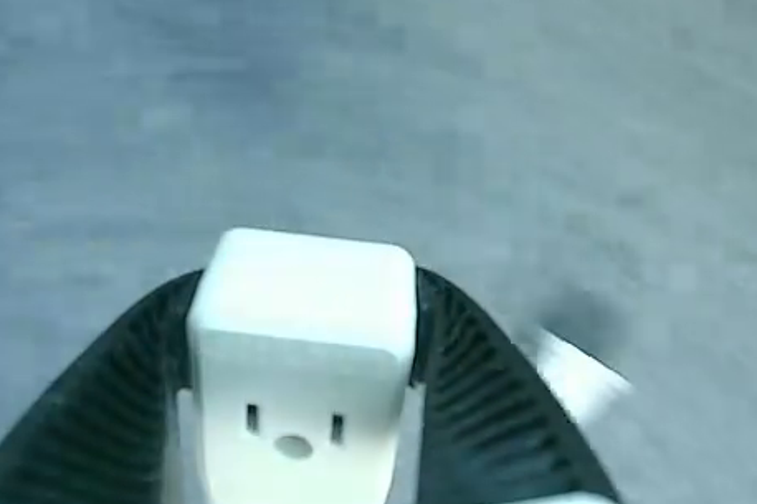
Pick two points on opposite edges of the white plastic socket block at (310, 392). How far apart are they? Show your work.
Actual size ≈ 3.2 cm
Endpoints: (192, 379), (402, 403)
Size in pixels = √((402 − 192)² + (403 − 379)²) = 211 px
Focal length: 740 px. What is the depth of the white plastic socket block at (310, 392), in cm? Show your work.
Depth = focal length × actual size ÷ size in pixels = 740 × 3.2 ÷ 211 = 11.2 cm
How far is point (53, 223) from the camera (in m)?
0.205
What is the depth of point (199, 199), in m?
0.210
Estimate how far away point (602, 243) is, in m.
0.225
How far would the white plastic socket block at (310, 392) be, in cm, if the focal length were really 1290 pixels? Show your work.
Depth = focal length × actual size ÷ size in pixels = 1290 × 3.2 ÷ 211 = 19.6 cm
